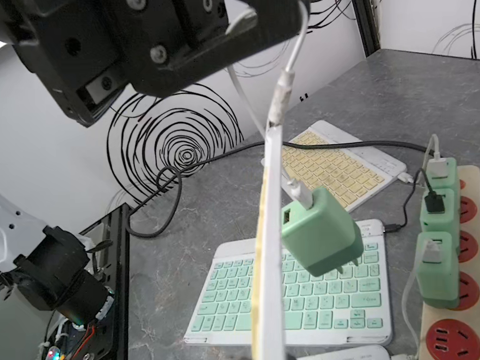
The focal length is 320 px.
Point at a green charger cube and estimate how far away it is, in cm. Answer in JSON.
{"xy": [437, 266], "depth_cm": 24.3}
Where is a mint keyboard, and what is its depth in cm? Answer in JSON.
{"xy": [336, 305], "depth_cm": 33.9}
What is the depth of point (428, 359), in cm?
24.6
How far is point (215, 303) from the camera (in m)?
0.415
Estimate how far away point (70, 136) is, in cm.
68.4
